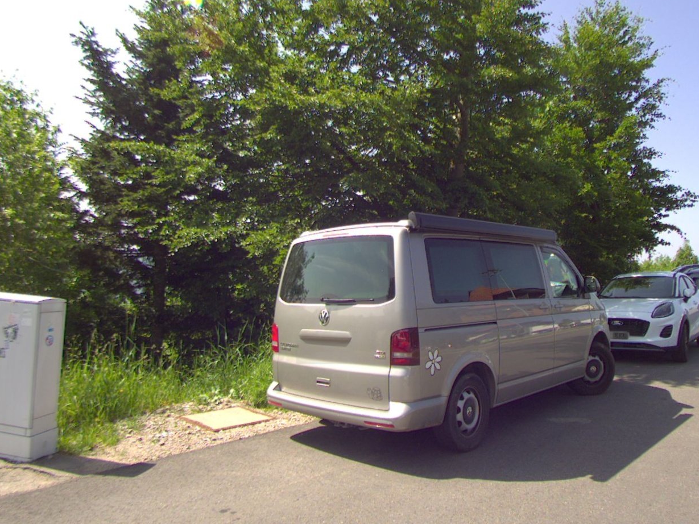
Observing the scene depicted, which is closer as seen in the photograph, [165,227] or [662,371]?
[662,371]

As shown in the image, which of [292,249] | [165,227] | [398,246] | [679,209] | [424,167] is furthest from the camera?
[679,209]

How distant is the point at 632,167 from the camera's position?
52.0ft

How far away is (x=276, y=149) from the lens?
988 cm

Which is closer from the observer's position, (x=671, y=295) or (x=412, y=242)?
(x=412, y=242)

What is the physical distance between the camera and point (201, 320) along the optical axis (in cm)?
1307

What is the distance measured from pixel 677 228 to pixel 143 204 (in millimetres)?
14104

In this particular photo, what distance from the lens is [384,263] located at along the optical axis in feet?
14.9

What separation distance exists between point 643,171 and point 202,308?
13.3 m

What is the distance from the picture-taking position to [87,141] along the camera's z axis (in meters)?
11.2

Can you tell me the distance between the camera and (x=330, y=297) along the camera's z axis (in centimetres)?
491

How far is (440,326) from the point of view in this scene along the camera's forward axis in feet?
15.1

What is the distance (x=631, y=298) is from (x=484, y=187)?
3.26m

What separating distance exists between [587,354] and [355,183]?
3929 mm

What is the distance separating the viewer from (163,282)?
12839 mm

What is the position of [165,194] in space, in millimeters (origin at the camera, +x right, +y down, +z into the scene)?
(-3623, -1290, 11255)

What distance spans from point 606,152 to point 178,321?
12226 millimetres

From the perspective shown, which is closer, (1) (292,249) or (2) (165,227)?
(1) (292,249)

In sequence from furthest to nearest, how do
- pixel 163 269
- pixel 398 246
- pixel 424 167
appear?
pixel 163 269
pixel 424 167
pixel 398 246

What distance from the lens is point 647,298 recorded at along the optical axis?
32.2 ft

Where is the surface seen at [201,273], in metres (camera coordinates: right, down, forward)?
(-3.44, 0.25, 13.18)

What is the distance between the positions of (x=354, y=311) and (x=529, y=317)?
6.69ft

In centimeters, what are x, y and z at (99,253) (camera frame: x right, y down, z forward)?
(-491, -16, 1121)
